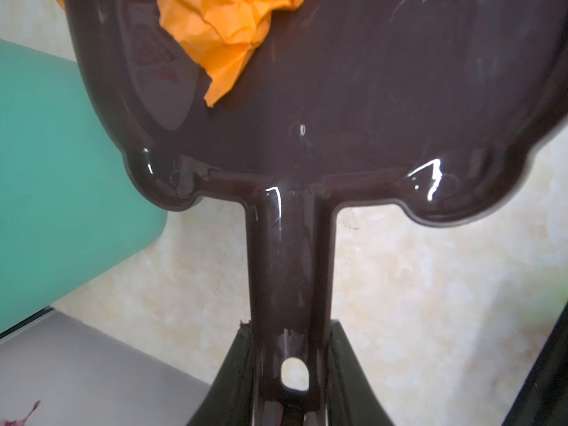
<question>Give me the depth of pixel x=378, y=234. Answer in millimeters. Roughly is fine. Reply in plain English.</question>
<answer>That's 216 mm.</answer>
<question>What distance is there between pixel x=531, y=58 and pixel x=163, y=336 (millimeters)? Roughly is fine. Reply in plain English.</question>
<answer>Approximately 428 mm.</answer>
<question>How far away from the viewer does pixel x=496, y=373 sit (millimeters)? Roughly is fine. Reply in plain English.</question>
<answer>Maybe 217 mm.</answer>
